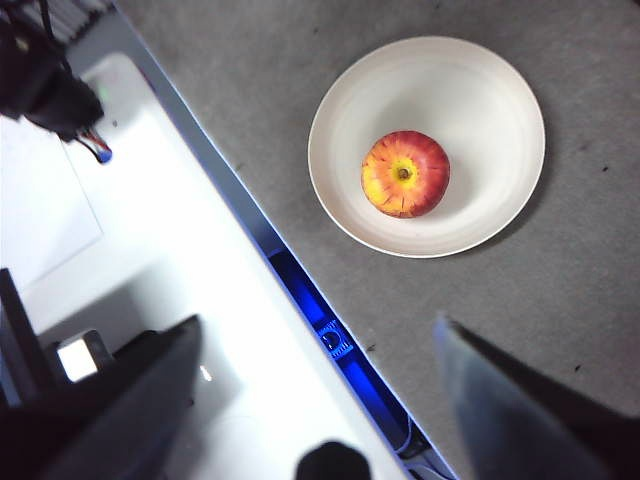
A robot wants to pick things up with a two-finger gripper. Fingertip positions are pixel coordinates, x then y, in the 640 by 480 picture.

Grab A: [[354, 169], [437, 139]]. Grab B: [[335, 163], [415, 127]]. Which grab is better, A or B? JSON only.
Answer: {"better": "A", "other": "slips"}

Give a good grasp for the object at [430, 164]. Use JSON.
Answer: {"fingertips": [[353, 189], [462, 169]]}

